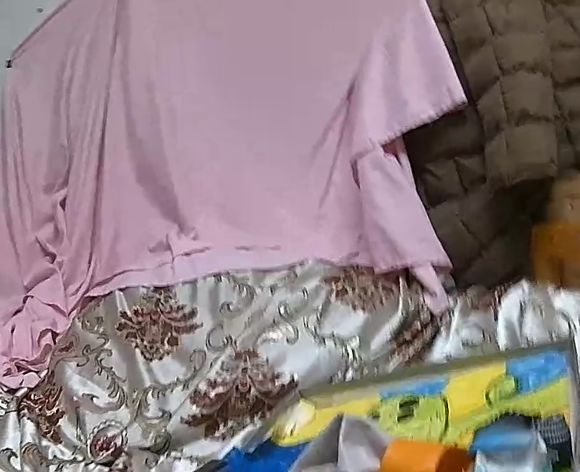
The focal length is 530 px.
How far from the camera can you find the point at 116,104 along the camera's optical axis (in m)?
1.271

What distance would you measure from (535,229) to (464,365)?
369 millimetres

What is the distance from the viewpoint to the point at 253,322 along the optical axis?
826 millimetres

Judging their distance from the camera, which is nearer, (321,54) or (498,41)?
(498,41)

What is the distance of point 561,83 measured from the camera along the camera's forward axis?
842 mm

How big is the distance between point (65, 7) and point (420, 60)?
1017 millimetres

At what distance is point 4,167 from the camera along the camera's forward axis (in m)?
1.261

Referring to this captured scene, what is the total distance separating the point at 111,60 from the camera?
4.201ft

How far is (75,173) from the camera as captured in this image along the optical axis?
1248 mm

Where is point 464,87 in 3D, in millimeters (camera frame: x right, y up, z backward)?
(297, 273, -891)

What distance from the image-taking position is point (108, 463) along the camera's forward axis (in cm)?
60.5

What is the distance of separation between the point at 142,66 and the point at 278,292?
29.22 inches

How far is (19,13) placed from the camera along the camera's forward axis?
4.352 ft

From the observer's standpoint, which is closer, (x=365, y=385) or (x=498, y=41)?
(x=365, y=385)

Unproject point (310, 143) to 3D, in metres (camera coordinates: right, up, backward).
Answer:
(0.042, 0.220, -1.253)

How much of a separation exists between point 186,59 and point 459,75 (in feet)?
2.239

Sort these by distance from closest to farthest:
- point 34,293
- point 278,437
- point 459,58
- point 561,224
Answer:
point 278,437 → point 561,224 → point 459,58 → point 34,293

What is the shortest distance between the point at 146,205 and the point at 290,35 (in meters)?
0.531

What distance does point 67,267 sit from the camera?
1.174m

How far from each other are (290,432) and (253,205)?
2.265 feet

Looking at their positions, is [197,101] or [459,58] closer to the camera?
[459,58]

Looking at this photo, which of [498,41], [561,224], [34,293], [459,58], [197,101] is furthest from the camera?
[197,101]

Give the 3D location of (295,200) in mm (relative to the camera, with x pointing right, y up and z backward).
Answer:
(12, 81, -1225)
